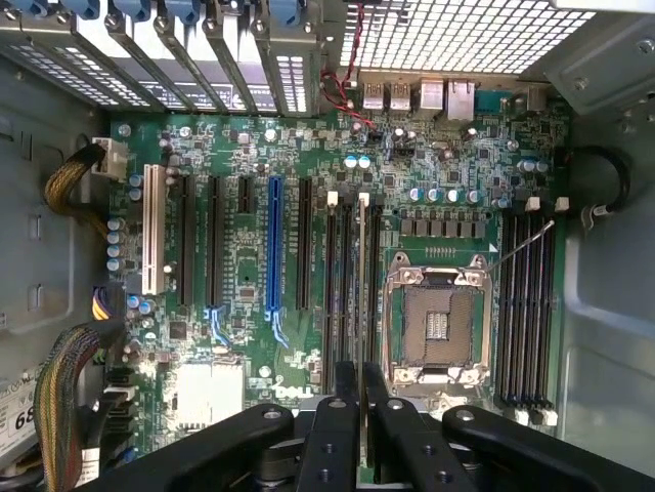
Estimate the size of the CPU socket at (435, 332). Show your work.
True size ≈ 8.1 cm
Edge pixels: (434, 381), (438, 266)
Size in the image = √((438 − 434)² + (381 − 266)²) = 115 px
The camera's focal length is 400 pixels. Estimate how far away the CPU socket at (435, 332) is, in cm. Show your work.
Depth = focal length × true size ÷ size in the image = 400 × 8.1 ÷ 115 = 28.2 cm
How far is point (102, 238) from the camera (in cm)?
27.7
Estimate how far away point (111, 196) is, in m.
0.276
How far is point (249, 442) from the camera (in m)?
0.090
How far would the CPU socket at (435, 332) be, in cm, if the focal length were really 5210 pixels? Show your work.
Depth = focal length × true size ÷ size in the image = 5210 × 8.1 ÷ 115 = 367.0 cm
